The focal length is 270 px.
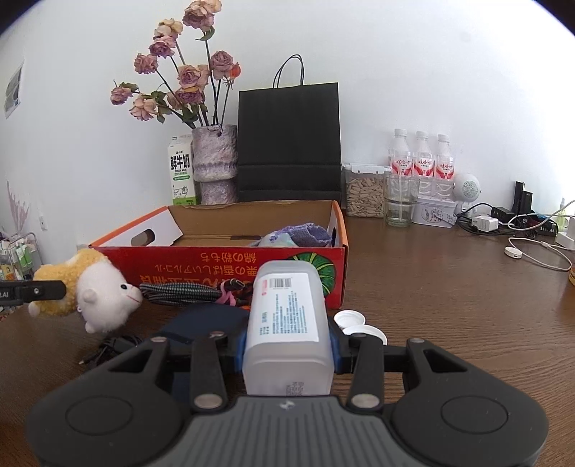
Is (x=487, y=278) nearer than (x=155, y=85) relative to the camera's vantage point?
Yes

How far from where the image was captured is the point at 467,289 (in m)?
0.303

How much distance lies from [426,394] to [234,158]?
0.706 m

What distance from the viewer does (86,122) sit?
78.7cm

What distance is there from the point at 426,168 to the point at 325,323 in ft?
2.158

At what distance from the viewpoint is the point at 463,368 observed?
0.066 metres

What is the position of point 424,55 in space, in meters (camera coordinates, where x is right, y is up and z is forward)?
(0.381, 0.571, 0.510)

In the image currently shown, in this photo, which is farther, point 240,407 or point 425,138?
point 425,138

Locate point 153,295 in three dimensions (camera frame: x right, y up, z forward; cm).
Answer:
(-12.9, -3.4, 23.2)

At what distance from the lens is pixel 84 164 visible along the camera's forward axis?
86.9 cm

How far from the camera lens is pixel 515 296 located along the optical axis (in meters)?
0.269

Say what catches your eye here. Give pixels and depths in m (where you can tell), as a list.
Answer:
- translucent plastic bottle (288, 320): 0.104 m
- dark blue pouch (201, 323): 0.201 m
- box (252, 266)
- purple cloth (306, 234): 0.328 m
- sheep (97, 287): 0.193 m

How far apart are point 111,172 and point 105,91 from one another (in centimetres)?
35.2

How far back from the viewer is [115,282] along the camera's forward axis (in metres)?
0.208

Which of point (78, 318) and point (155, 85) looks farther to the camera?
point (155, 85)

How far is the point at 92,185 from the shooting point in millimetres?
902

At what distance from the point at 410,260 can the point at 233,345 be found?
0.368 meters

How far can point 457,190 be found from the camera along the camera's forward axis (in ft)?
1.960
